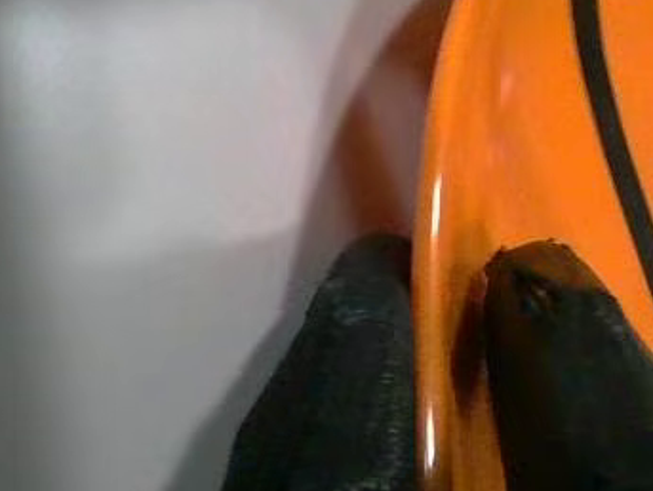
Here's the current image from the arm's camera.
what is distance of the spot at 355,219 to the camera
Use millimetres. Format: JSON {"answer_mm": 108}
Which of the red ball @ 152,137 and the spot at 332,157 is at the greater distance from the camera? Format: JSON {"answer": null}
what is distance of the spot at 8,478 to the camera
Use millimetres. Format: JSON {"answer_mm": 72}
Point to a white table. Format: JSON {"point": [16, 238]}
